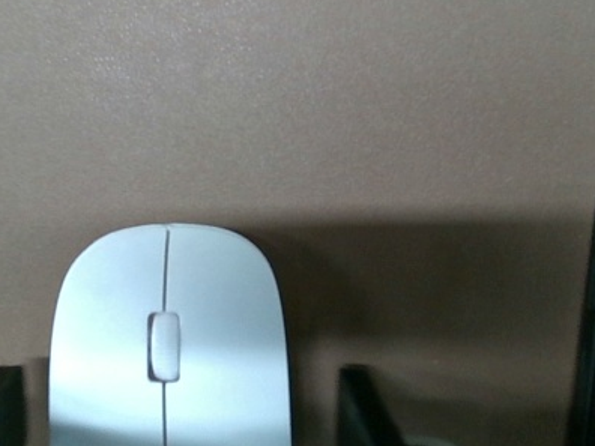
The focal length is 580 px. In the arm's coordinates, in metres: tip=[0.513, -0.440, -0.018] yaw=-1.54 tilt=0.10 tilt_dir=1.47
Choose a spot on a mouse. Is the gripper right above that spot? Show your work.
Mouse: pixel (172, 377)
Spot straight below the gripper: (181, 387)
Gap right in the image: about 0.002 m
Gap up in the image: about 0.014 m
Image right, in the arm's axes = (cos(yaw), sin(yaw)) = (cos(-1.54), sin(-1.54)) = (0.031, -1.000)
Image up, in the arm's axes = (-sin(yaw), cos(yaw)) = (1.000, 0.031)
Move = gap right * image right + gap up * image up = 0.002 * (0.031, -1.000) + 0.014 * (1.000, 0.031) = (0.014, -0.002) m
New position = tip + move = (0.513, -0.440) + (0.014, -0.002) = (0.527, -0.442) m
Distance to move = sqrt(0.014^2 + (-0.002)^2) = 0.014 m
Lined up (within 0.02 m)? 0.014 < 0.02, so yes
